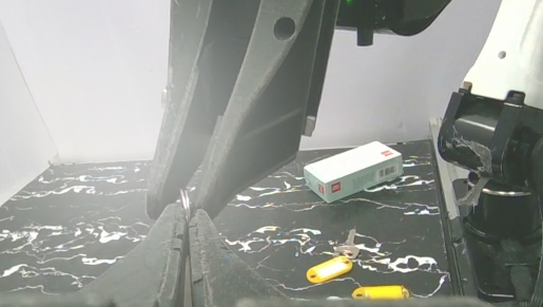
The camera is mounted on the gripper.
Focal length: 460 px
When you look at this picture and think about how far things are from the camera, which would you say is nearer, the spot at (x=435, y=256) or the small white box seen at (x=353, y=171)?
The spot at (x=435, y=256).

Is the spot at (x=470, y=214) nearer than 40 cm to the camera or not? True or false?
False.

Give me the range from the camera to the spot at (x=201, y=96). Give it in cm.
17.8 cm.

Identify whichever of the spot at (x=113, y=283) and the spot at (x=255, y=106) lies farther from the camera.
The spot at (x=255, y=106).

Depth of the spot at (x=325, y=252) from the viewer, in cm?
51.3 cm.

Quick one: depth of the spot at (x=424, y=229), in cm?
52.7 cm.

